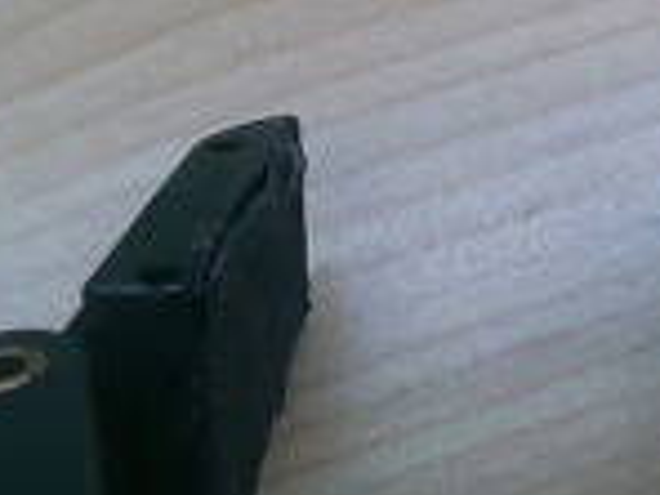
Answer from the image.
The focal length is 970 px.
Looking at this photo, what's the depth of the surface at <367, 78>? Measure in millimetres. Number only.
126
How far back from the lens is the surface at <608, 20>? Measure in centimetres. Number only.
12.6
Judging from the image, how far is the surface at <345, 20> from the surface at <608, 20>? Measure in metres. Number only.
0.036
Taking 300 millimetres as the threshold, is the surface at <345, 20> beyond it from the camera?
no
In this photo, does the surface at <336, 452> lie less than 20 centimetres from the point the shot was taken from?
yes
